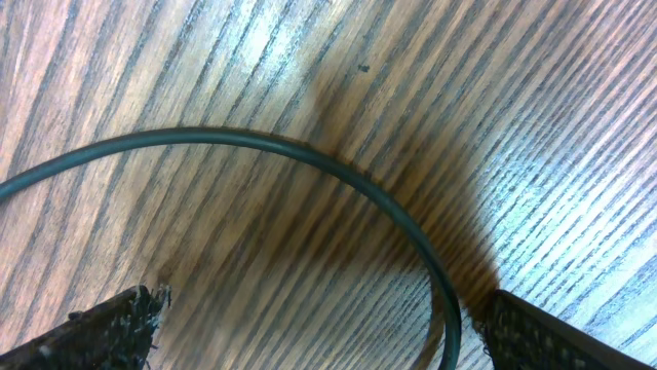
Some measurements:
Compute the depth of the spot at pixel (592, 85) in camera coordinates. Round it.
Answer:
~8 cm
Compute the depth of the spot at pixel (274, 109) in camera coordinates. Round it.
Answer:
~8 cm
Compute the depth of the spot at pixel (432, 254) in camera coordinates. Round it.
Answer:
~9 cm
Compute the depth of the spot at pixel (264, 292) in camera coordinates. Round it.
Answer:
~10 cm
Compute the depth of the spot at pixel (424, 98) in camera coordinates. Round it.
Answer:
~8 cm
Compute the depth of the spot at pixel (171, 48) in camera coordinates. Round it.
Answer:
~8 cm
